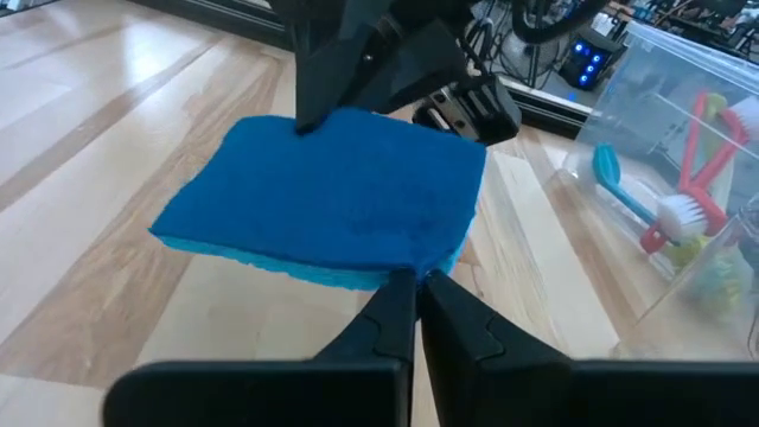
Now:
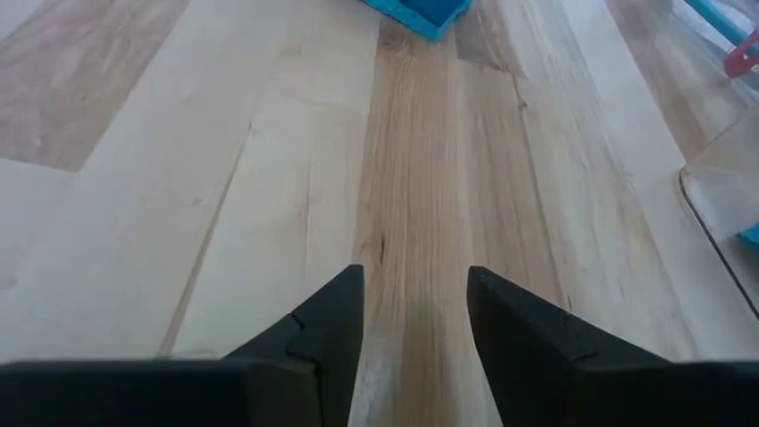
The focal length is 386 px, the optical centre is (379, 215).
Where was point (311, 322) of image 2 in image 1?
on the gripper
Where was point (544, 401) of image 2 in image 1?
on the gripper
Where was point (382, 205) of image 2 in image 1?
hidden
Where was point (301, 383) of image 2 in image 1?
on the gripper
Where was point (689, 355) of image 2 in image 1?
out of view
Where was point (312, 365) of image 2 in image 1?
on the gripper
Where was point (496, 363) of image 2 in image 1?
on the gripper
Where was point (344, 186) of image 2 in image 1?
hidden
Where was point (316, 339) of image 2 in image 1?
on the gripper
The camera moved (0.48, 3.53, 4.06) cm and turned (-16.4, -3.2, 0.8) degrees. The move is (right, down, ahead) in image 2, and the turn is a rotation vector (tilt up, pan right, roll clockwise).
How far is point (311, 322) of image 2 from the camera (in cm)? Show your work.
In image 1: it moves with the camera, so can't triangulate
Estimated depth ≈ 7.1 cm
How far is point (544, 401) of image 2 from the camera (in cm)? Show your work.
In image 1: it moves with the camera, so can't triangulate
Estimated depth ≈ 6.6 cm
